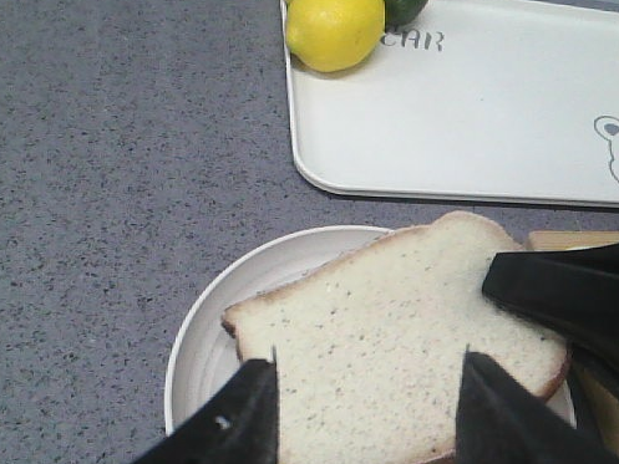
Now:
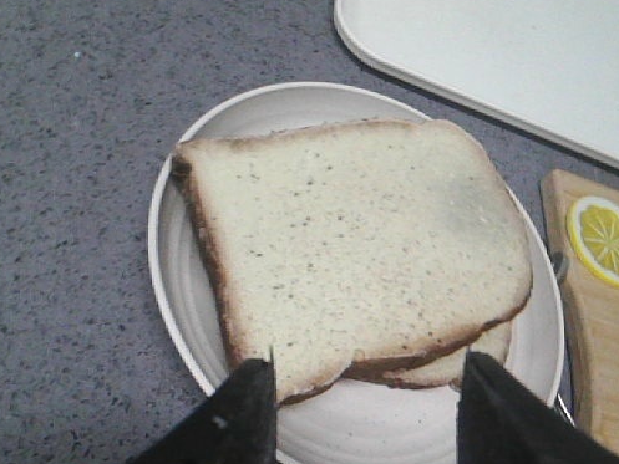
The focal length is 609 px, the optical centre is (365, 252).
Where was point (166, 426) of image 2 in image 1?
out of view
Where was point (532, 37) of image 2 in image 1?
[482, 108]
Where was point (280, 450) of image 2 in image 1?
out of view
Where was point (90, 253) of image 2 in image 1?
[127, 454]
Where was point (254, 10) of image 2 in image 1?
[223, 179]
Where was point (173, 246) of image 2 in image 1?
hidden
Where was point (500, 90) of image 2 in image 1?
[462, 170]
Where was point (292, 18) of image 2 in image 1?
[257, 173]
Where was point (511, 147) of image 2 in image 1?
hidden
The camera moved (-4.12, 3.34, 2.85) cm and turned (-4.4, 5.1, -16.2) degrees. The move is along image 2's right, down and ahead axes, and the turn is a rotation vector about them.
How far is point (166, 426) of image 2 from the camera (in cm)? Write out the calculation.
Match in image 1: out of view, so can't triangulate
Depth by eye ≈ 22.7 cm
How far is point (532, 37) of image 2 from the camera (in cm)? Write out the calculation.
Match in image 1: (482, 108)
Lens distortion: small
Without the rotation = (482, 108) rotated by (4.4, -5.1, 16.2) degrees = (471, 92)
Shift in x = 471 - 532 = -61 px
Pixels from centre = 471 - 365 = 106 px
Depth = (focal length × move right - pixels from centre × move ahead) / shift = (609 × (-4.12) - 106 × 2.85) / (-61) = (-2509.08 - 302.1) / (-61) = -2811.18 / (-61) = 46.1 cm
